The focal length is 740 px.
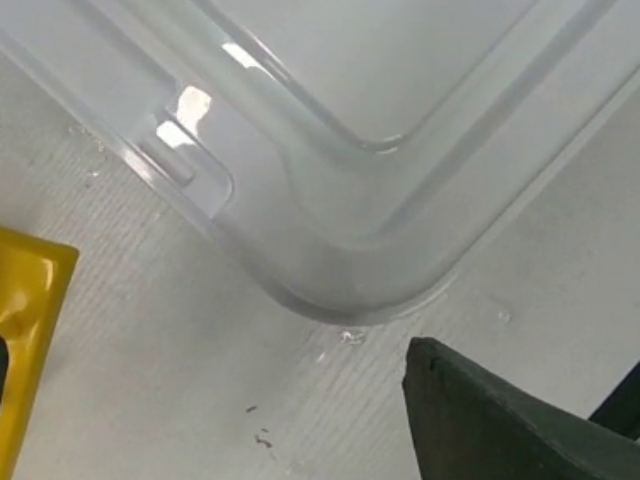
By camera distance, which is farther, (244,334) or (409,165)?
(244,334)

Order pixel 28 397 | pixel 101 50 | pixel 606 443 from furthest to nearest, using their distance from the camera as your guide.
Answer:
pixel 28 397 > pixel 101 50 > pixel 606 443

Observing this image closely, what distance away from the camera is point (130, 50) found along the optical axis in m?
0.160

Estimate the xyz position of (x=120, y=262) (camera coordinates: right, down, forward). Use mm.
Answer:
(-90, 10, 321)

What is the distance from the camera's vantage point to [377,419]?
1.110ft

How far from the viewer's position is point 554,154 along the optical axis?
178 mm

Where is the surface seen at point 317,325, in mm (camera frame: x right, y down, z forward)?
(-2, 39, 332)

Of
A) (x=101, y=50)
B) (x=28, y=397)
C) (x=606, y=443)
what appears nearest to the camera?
(x=606, y=443)

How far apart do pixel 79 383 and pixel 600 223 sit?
24.4 cm

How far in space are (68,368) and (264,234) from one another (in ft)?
0.641

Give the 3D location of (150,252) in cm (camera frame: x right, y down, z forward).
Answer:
(-7.6, 0.6, 32.2)

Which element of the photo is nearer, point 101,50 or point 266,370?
point 101,50

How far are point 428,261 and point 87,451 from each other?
218mm

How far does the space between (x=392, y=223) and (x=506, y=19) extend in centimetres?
5.0

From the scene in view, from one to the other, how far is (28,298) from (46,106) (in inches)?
3.34

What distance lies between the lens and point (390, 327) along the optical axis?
0.335m

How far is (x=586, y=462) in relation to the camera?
0.280 ft

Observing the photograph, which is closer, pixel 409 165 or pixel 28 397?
pixel 409 165

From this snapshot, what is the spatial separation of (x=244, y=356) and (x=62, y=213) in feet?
0.340

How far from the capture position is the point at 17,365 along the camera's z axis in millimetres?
308

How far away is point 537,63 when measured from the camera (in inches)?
6.65

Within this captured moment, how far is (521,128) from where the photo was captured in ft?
0.567

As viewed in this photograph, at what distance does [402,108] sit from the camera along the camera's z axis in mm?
167
